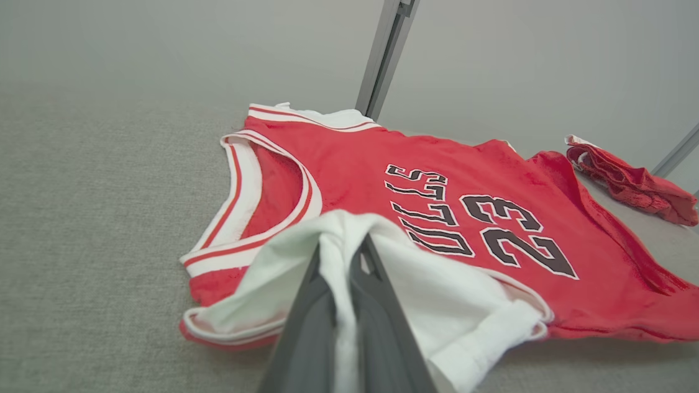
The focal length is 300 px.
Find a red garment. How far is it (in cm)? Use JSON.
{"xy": [642, 190], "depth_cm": 41.4}
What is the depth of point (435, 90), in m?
0.721
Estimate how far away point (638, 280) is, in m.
0.273
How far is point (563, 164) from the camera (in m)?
0.395
